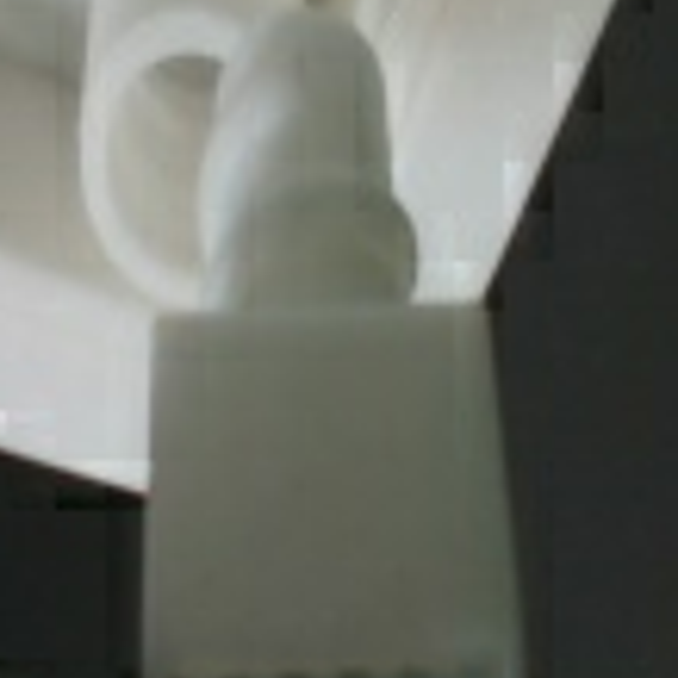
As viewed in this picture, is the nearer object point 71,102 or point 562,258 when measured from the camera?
point 71,102

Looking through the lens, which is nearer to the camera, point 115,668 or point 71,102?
point 71,102

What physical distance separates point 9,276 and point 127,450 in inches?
1.10

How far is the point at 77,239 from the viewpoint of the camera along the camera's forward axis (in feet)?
0.481

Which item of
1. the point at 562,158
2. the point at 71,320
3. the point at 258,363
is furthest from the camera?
the point at 562,158

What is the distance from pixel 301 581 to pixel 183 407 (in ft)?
0.040

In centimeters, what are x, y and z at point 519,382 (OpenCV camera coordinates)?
(3.7, 0.5, 20.8)

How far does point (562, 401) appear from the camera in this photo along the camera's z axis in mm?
212

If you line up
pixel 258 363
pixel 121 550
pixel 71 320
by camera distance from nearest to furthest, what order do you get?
pixel 258 363, pixel 71 320, pixel 121 550

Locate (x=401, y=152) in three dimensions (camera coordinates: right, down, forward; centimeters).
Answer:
(0.9, -1.5, 13.8)

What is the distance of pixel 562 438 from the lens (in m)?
0.218

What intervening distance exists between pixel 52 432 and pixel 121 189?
0.030 m

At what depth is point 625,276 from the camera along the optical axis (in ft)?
0.645

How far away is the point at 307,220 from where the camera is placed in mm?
86

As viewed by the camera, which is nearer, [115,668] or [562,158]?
[562,158]

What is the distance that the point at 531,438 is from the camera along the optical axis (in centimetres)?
21.7

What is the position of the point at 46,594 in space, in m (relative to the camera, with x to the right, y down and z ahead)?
(-0.069, 0.034, 0.228)

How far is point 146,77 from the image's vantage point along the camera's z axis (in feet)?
0.477

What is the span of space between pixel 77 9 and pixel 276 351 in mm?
86

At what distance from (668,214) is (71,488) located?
0.414 ft

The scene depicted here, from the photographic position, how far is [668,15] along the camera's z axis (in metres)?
0.170

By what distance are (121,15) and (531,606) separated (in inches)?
5.96

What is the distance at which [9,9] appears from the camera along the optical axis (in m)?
0.150
